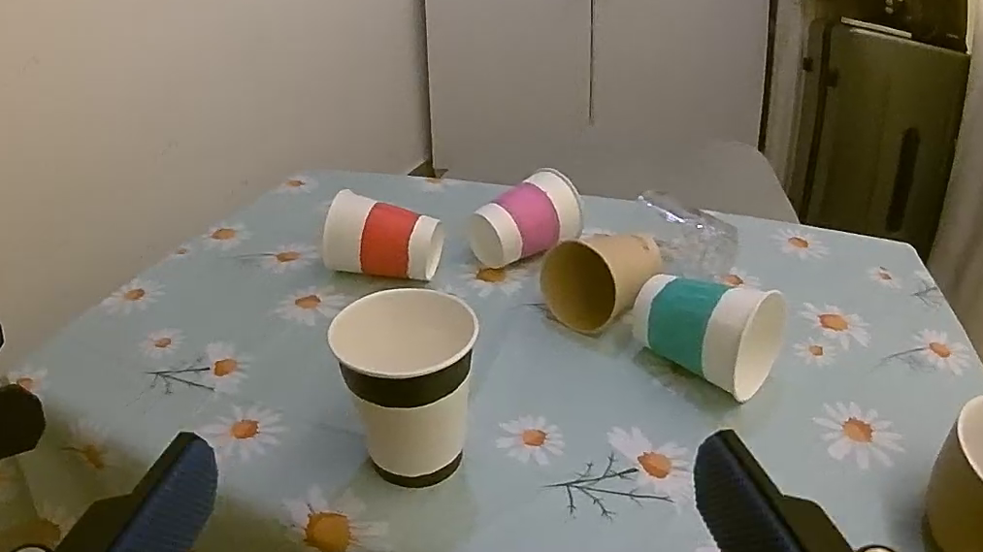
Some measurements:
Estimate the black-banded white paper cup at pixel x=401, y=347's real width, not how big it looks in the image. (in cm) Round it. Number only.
6
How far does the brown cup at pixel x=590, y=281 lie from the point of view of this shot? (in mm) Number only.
431
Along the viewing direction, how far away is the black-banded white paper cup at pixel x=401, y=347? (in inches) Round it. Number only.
11
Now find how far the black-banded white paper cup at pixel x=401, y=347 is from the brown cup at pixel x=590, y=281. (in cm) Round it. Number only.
20
